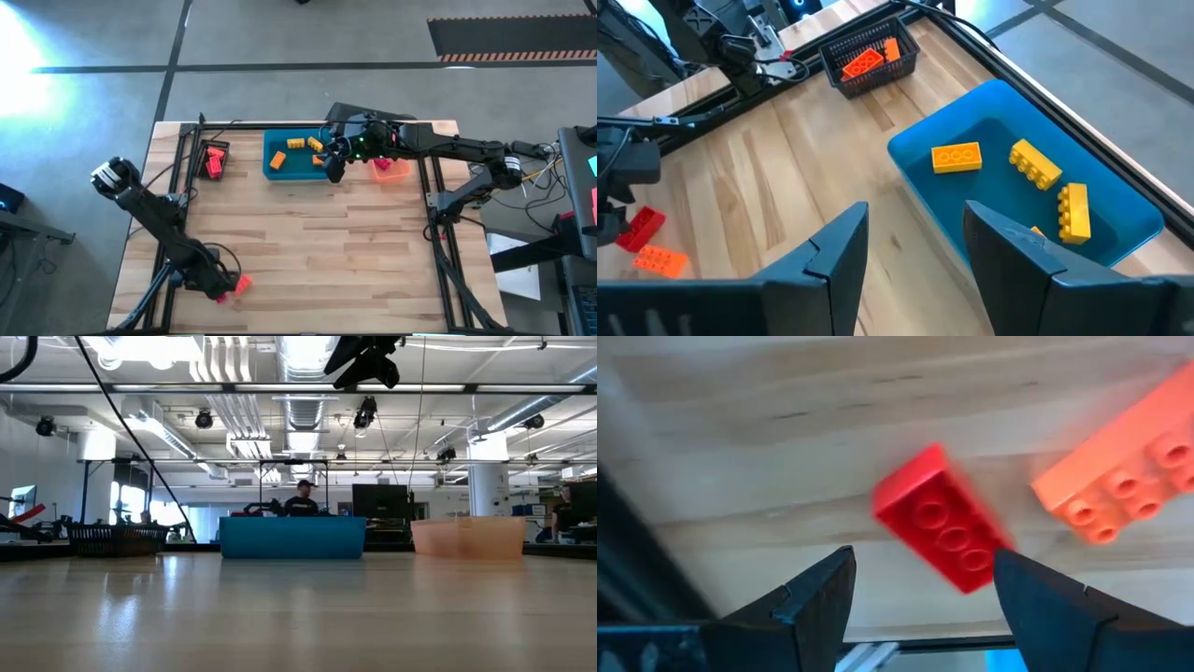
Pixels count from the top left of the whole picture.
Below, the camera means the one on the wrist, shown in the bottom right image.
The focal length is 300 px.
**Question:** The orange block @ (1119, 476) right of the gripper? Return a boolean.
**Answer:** True

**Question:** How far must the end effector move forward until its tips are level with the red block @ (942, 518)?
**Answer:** 8 millimetres.

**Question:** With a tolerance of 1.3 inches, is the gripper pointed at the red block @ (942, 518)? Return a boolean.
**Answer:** True

